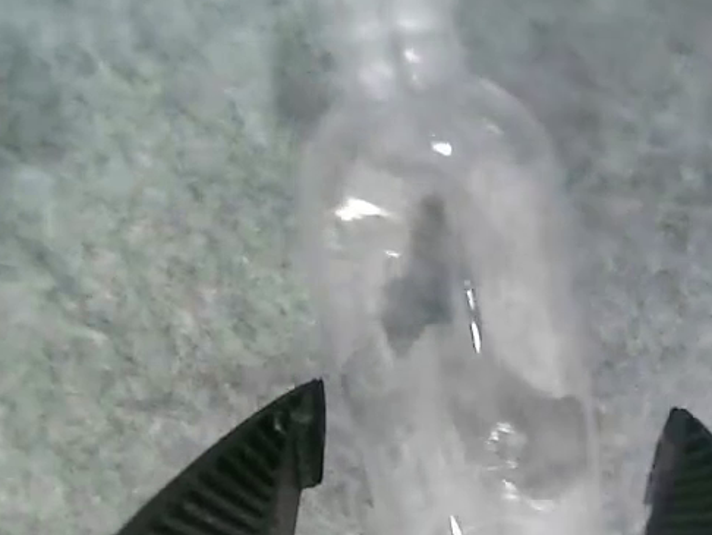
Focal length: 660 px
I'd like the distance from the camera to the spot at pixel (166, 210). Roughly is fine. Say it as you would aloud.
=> thirteen centimetres
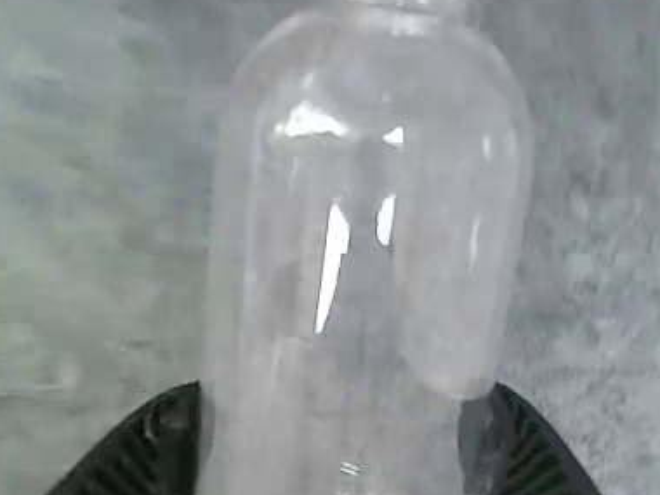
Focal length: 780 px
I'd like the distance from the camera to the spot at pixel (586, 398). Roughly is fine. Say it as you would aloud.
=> twenty-one centimetres
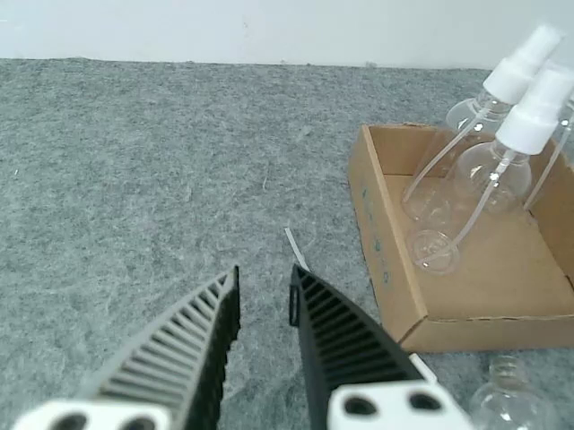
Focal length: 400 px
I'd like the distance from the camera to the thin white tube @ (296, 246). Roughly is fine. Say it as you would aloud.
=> twenty-nine centimetres
